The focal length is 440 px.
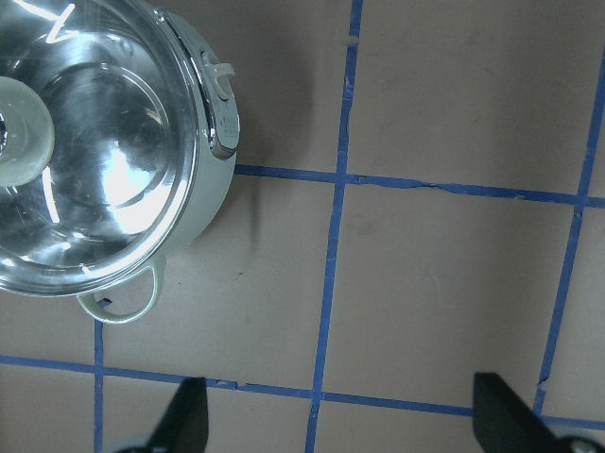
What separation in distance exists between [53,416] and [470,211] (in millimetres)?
518

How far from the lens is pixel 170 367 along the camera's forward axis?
0.483m

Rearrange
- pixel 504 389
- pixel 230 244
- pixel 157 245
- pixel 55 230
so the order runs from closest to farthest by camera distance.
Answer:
pixel 504 389 → pixel 157 245 → pixel 55 230 → pixel 230 244

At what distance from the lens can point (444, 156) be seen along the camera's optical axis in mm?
426

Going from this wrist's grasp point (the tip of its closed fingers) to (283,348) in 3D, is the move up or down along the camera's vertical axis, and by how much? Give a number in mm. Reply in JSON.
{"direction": "down", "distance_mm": 75}

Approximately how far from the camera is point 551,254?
43.6 centimetres

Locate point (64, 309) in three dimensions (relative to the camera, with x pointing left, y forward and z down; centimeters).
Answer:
(26.7, 47.8, 9.4)

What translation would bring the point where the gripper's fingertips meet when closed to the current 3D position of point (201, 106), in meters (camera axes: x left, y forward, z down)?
(0.087, 0.152, -0.144)

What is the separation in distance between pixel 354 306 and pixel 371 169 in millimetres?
144

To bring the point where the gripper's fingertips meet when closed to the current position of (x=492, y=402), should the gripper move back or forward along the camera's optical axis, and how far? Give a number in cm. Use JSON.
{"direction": "back", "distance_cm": 3.1}

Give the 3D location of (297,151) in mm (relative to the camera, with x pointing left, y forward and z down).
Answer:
(11, 434, -72)

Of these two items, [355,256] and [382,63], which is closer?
[382,63]

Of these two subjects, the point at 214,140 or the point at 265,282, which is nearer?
the point at 214,140

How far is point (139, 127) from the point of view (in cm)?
39.4

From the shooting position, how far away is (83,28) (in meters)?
0.367

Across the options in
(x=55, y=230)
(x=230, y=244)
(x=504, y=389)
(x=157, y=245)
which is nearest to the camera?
(x=504, y=389)

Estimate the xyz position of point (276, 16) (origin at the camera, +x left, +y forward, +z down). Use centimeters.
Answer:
(3.0, 41.3, -19.6)

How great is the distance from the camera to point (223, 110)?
1.128ft

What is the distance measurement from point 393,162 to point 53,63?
0.323 meters

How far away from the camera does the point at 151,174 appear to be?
400 mm

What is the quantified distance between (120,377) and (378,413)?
29.0cm

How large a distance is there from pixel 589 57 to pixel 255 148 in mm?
325

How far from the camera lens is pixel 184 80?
0.992ft

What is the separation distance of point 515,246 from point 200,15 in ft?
1.254

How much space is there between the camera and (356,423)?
48.1 centimetres

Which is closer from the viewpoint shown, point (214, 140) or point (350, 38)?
point (214, 140)

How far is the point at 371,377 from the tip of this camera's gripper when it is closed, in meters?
0.334
